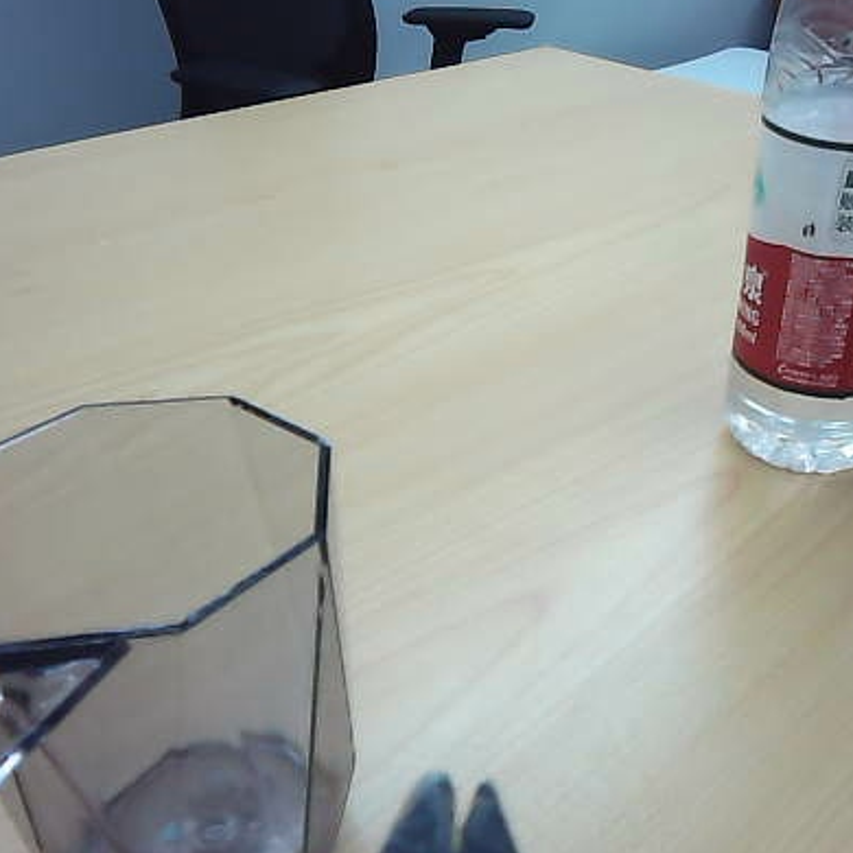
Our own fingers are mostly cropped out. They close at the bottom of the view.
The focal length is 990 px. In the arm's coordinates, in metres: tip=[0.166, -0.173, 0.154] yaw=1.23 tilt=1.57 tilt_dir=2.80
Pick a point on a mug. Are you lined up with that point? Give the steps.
Mug: at (110, 659)
Where the gripper would land, going straight down: below the image
Error right in the image ≈ -0.064 m
Error up in the image ≈ 0.056 m
Image right, in the arm's axes = (cos(yaw), sin(yaw)) = (cos(1.23), sin(1.23)) = (0.334, 0.942)
Image up, in the arm's axes = (-sin(yaw), cos(yaw)) = (-0.942, 0.334)
Move = error right × image right + error up × image up = -0.064 × (0.334, 0.942) + 0.056 × (-0.942, 0.334) = (-0.074, -0.042) m
Goal = tip + move = (0.166, -0.173) + (-0.074, -0.042) = (0.092, -0.215) m
Distance to move = √((-0.074)² + (-0.042)²) = 0.085 m
Lined up (within 0.02 m)? 0.085 ≥ 0.02, so no
